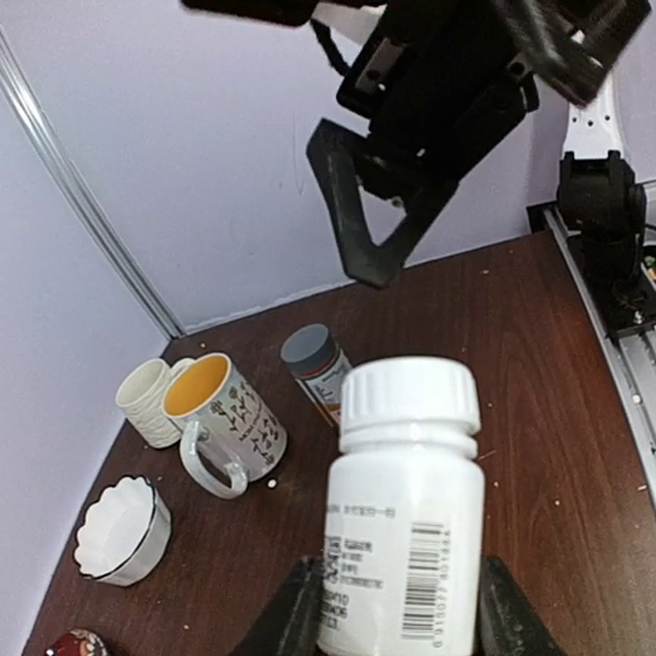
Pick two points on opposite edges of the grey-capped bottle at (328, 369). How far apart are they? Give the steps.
True size ≈ 5.1 cm
Opposite edges: (302, 387), (346, 358)
Size in pixels = √((346 - 302)² + (387 - 358)²) = 53 px
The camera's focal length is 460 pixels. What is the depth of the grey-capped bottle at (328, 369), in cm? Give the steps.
Distance from the camera = focal length · true size / size in pixels = 460 · 5.1 / 53 = 44.3 cm
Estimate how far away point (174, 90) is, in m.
0.58
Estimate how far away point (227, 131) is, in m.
0.62
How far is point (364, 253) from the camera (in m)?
0.15
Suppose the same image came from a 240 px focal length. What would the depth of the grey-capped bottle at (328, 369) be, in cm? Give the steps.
Distance from the camera = focal length · true size / size in pixels = 240 · 5.1 / 53 = 23.1 cm
